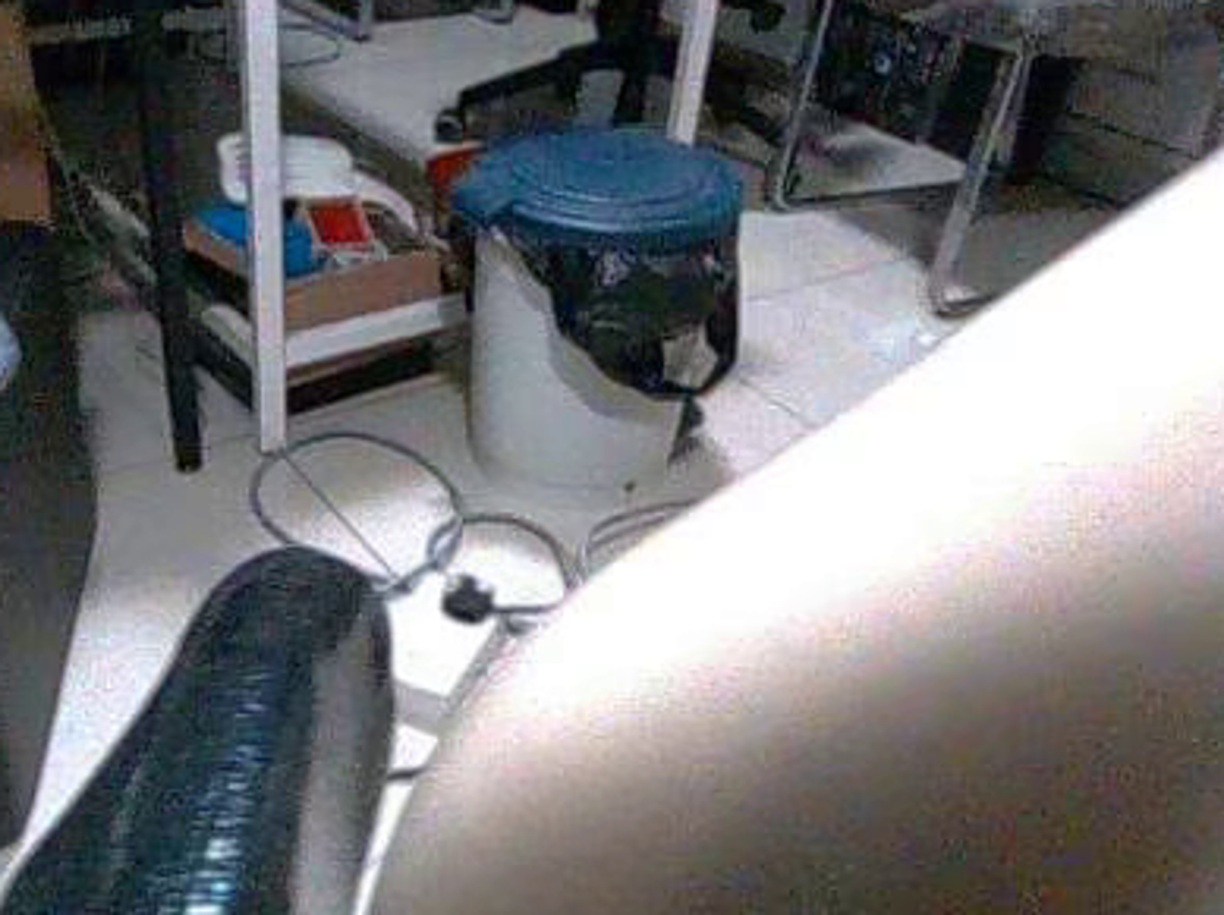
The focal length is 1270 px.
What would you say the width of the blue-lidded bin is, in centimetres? roughly 23.6cm
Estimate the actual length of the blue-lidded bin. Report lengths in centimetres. roughly 33.1cm
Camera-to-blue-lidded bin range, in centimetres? roughly 106.4cm
